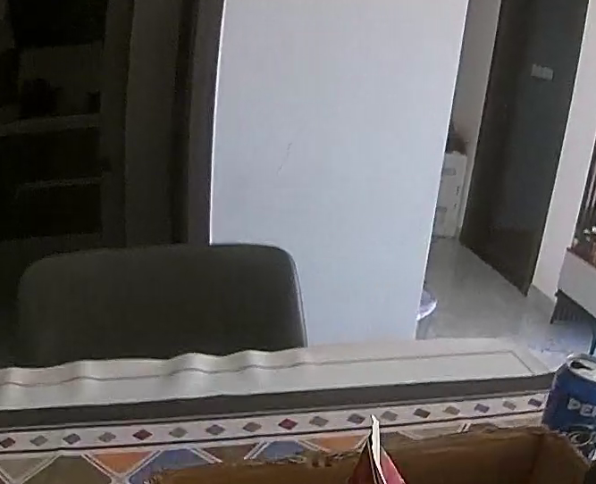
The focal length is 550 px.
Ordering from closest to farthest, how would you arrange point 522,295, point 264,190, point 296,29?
point 296,29, point 264,190, point 522,295

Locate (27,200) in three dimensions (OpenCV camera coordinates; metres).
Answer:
(-1.624, -0.333, 3.040)

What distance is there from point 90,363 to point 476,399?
0.46 m

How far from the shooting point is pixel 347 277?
59.06 inches

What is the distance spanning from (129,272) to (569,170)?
2.43m

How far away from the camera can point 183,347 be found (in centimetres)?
66.5

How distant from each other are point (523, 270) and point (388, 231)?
1.83 metres

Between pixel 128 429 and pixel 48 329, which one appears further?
pixel 48 329

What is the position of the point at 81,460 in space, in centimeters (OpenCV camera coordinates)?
(-20.9, 18.9, 45.7)

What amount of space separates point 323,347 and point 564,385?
1.038ft

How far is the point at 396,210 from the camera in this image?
57.54 inches

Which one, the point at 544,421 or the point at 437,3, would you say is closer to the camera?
the point at 544,421

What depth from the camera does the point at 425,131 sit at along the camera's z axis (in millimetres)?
1405

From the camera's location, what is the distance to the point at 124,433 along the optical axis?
1.639 feet

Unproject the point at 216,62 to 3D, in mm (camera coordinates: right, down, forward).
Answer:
(-199, -431, 1250)

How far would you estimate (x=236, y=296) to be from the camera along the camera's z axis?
0.69 meters

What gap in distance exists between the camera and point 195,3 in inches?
48.19

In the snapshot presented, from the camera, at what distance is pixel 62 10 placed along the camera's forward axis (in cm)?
291.8

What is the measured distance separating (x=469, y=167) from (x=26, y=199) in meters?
2.80

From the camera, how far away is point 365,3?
4.154 ft

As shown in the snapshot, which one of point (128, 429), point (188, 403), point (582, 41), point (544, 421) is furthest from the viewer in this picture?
point (582, 41)

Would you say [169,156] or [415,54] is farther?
[169,156]

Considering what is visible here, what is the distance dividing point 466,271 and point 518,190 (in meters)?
0.61
